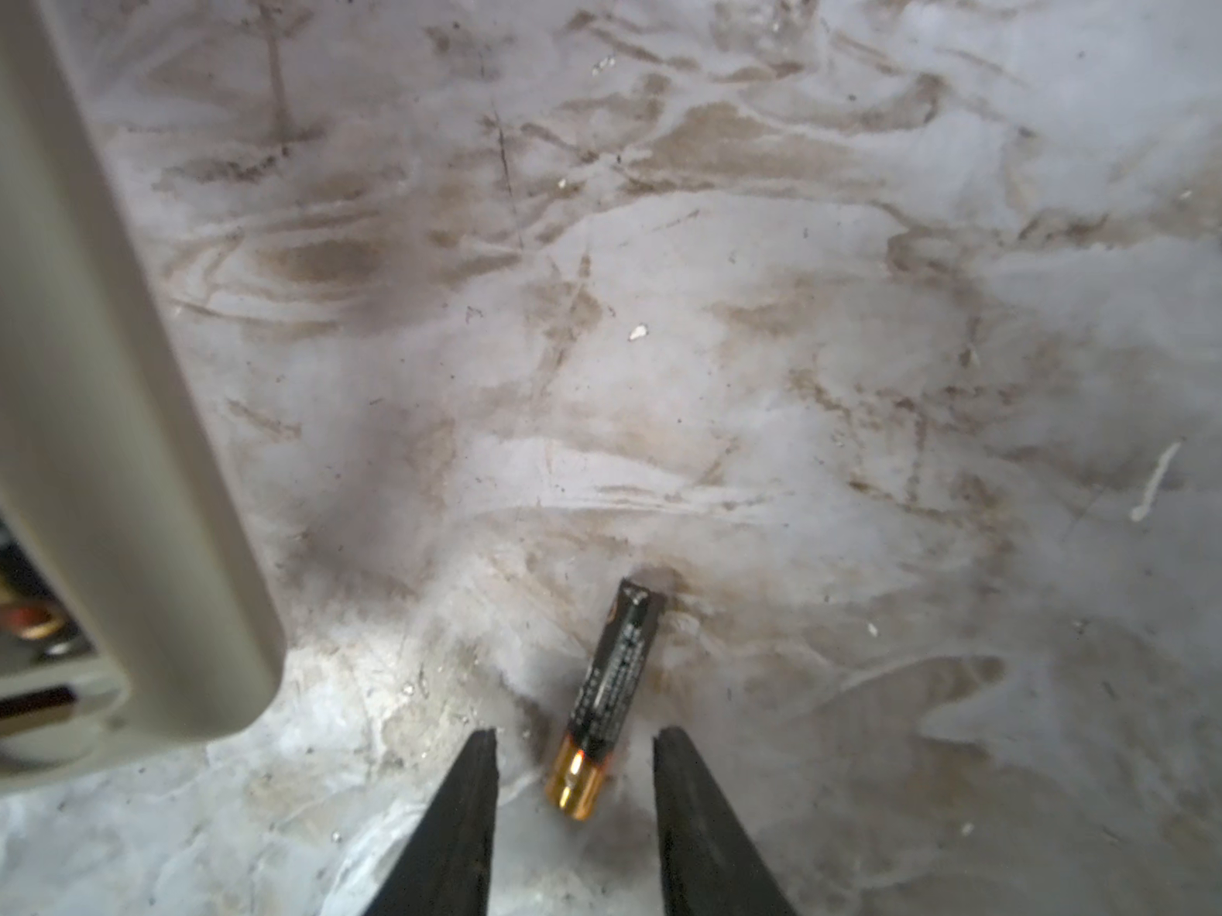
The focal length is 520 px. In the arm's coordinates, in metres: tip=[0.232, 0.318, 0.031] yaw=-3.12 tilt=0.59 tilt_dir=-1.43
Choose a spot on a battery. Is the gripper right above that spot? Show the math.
Battery: at (623, 650)
Going straight down, the gripper lands at: (576, 733)
Error right in the picture ≈ 0.009 m
Error up in the picture ≈ 0.016 m
Picture right, in the arm's axes = (cos(yaw), sin(yaw)) = (cos(-3.12), sin(-3.12)) = (-1.000, -0.022)
Picture up, in the arm's axes = (-sin(yaw), cos(yaw)) = (0.022, -1.000)
Move = error right × picture right + error up × picture up = 0.009 × (-1.000, -0.022) + 0.016 × (0.022, -1.000) = (-0.009, -0.016) m
Target = tip + move = (0.232, 0.318) + (-0.009, -0.016) = (0.223, 0.302) m
Distance to move = √((-0.009)² + (-0.016)²) = 0.018 m
Lined up (within 0.02 m)? 0.018 < 0.02, so yes
